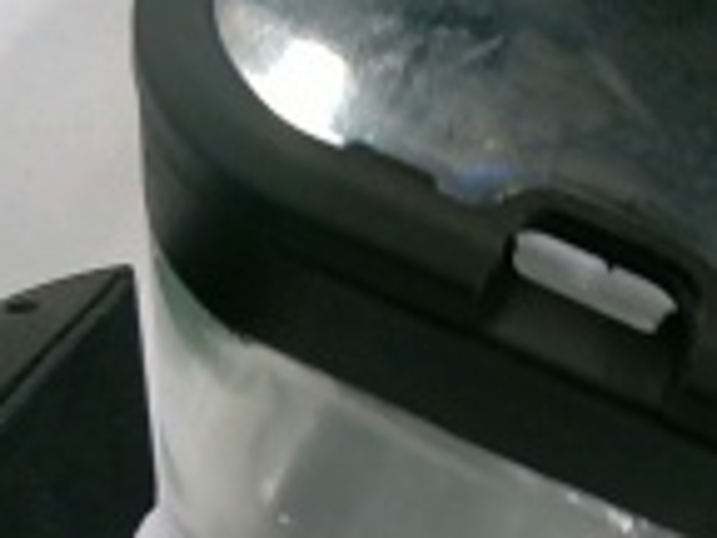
[request] How far away does pixel [161, 196] sit from the point where this was shot?
[reply] I'd say 7.7 centimetres.
[request] Distance of pixel [191, 92] from the lens?
[reply] About 7.4 centimetres from the camera.
[request] Distance from camera to pixel [450, 321]: does it exceed 14 centimetres?
[reply] No
[request] How far is it from pixel [97, 231] over to pixel [679, 371]?
[reply] roughly 11.4 centimetres
[request] Using depth, how far is pixel [161, 196] from pixel [246, 141]?
[reply] ~0.9 centimetres
